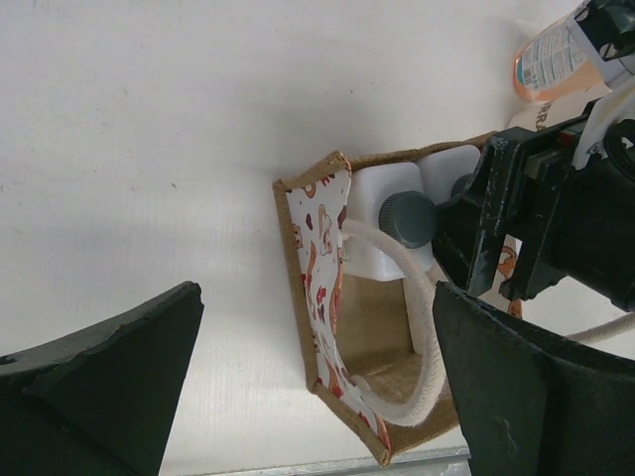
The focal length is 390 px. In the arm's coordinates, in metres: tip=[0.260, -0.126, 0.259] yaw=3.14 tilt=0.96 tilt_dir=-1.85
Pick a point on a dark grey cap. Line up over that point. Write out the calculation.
Dark grey cap: pixel (407, 213)
Where the gripper would land: (229, 266)
Error right in the image ~ 0.078 m
Error up in the image ~ 0.037 m
Image right, in the arm's axes = (cos(yaw), sin(yaw)) = (cos(3.14), sin(3.14)) = (-1.000, 0.002)
Image up, in the arm's axes = (-sin(yaw), cos(yaw)) = (-0.002, -1.000)
Move = error right * image right + error up * image up = 0.078 * (-1.000, 0.002) + 0.037 * (-0.002, -1.000) = (-0.078, -0.037) m
New position = tip + move = (0.260, -0.126) + (-0.078, -0.037) = (0.182, -0.163) m
Length of the move = sqrt((-0.078)**2 + (-0.037)**2) = 0.086 m
Lined up already (within 0.02 m)? 0.086 >= 0.02, so no
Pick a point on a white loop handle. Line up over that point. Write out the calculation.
White loop handle: pixel (411, 414)
Where the gripper would land: (229, 266)
Error right in the image ~ 0.047 m
Error up in the image ~ -0.058 m
Image right, in the arm's axes = (cos(yaw), sin(yaw)) = (cos(3.14), sin(3.14)) = (-1.000, 0.002)
Image up, in the arm's axes = (-sin(yaw), cos(yaw)) = (-0.002, -1.000)
Move = error right * image right + error up * image up = 0.047 * (-1.000, 0.002) + (-0.058) * (-0.002, -1.000) = (-0.047, 0.058) m
New position = tip + move = (0.260, -0.126) + (-0.047, 0.058) = (0.213, -0.068) m
Length of the move = sqrt((-0.047)**2 + 0.058**2) = 0.075 m
Lined up already (within 0.02 m)? 0.075 >= 0.02, so no
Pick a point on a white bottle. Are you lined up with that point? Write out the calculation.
White bottle: pixel (387, 195)
Where the gripper would land: (229, 266)
Error right in the image ~ 0.074 m
Error up in the image ~ 0.050 m
Image right, in the arm's axes = (cos(yaw), sin(yaw)) = (cos(3.14), sin(3.14)) = (-1.000, 0.002)
Image up, in the arm's axes = (-sin(yaw), cos(yaw)) = (-0.002, -1.000)
Move = error right * image right + error up * image up = 0.074 * (-1.000, 0.002) + 0.050 * (-0.002, -1.000) = (-0.074, -0.050) m
New position = tip + move = (0.260, -0.126) + (-0.074, -0.050) = (0.186, -0.176) m
Length of the move = sqrt((-0.074)**2 + (-0.050)**2) = 0.089 m
Lined up (within 0.02 m)? 0.089 >= 0.02, so no
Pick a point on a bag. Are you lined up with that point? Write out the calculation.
Bag: pixel (353, 326)
Where the gripper would land: (229, 266)
Error right in the image ~ 0.130 m
Error up in the image ~ -0.065 m
Image right, in the arm's axes = (cos(yaw), sin(yaw)) = (cos(3.14), sin(3.14)) = (-1.000, 0.002)
Image up, in the arm's axes = (-sin(yaw), cos(yaw)) = (-0.002, -1.000)
Move = error right * image right + error up * image up = 0.130 * (-1.000, 0.002) + (-0.065) * (-0.002, -1.000) = (-0.130, 0.065) m
New position = tip + move = (0.260, -0.126) + (-0.130, 0.065) = (0.130, -0.061) m
Length of the move = sqrt((-0.130)**2 + 0.065**2) = 0.145 m
Lined up (within 0.02 m)? 0.145 >= 0.02, so no
